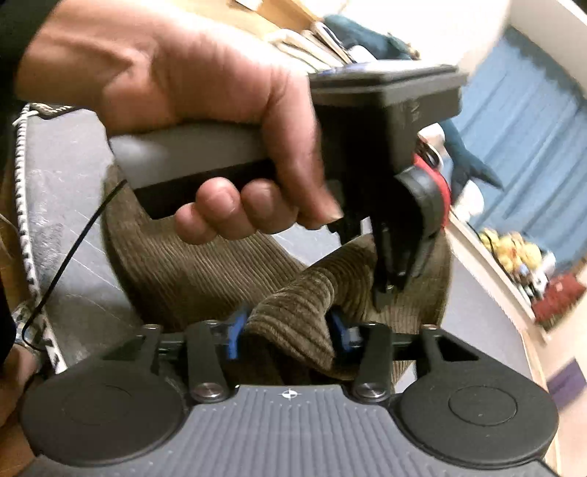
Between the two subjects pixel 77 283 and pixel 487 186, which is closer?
pixel 77 283

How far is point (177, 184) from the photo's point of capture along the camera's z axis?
11.2cm

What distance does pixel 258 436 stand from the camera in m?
0.044

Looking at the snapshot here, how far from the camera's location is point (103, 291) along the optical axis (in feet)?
0.759

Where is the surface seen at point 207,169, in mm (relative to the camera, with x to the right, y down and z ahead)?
(-36, -33, 113)

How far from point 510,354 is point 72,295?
1367 mm

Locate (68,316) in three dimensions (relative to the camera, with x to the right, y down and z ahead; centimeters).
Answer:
(-21.1, 6.7, 18.9)

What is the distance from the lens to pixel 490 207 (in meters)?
1.686

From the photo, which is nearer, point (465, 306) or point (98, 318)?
point (98, 318)

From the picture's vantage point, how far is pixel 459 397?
0.048 m

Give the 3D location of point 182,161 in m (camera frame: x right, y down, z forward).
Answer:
(-0.047, -0.037, 0.108)

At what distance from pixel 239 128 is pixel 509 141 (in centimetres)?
235.6

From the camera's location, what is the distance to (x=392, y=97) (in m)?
0.101

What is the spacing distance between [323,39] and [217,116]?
4.284ft

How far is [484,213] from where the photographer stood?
1.720 metres

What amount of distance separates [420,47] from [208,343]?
5.786 feet

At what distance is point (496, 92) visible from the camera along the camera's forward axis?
145.2cm

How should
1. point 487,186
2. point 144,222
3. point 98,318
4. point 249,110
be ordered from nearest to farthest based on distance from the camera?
point 249,110 < point 98,318 < point 144,222 < point 487,186

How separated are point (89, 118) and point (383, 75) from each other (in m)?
0.601

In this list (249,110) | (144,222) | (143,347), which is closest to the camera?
(143,347)

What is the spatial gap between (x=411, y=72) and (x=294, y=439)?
14.7 centimetres

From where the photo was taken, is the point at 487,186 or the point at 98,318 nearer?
the point at 98,318

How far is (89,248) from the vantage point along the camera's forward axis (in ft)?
0.826
